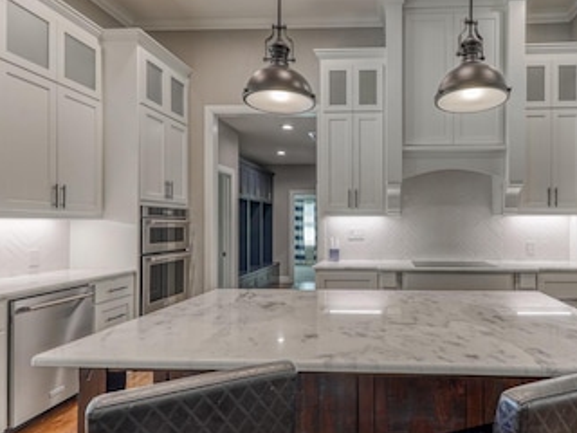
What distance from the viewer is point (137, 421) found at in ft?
3.29

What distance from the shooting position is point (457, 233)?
4282 millimetres

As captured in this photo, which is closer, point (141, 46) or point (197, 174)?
point (141, 46)

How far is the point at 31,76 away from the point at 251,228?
5.15 metres

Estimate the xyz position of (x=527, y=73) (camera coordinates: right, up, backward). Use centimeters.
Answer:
(216, 129, -374)

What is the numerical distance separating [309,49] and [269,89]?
8.66ft

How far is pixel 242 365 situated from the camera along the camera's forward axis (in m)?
1.34

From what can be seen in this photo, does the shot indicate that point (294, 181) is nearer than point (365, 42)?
No

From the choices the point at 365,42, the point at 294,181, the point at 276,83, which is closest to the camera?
the point at 276,83

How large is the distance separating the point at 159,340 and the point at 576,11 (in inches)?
177

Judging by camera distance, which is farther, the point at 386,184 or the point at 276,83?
the point at 386,184

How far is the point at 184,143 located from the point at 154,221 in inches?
38.8

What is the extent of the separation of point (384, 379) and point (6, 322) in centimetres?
226

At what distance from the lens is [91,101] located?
392cm

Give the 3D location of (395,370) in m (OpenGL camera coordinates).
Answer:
(0.32, -0.44, -1.27)

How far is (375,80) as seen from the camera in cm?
406

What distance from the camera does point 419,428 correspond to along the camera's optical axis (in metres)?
1.70

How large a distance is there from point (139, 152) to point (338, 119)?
1.69 m

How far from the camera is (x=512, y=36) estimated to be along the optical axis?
11.7ft

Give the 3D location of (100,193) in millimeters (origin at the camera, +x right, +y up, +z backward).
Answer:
(-1461, 184, -4043)

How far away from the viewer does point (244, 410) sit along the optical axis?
1063 mm

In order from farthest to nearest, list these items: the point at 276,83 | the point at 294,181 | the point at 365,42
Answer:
1. the point at 294,181
2. the point at 365,42
3. the point at 276,83

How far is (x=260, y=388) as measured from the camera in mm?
1073
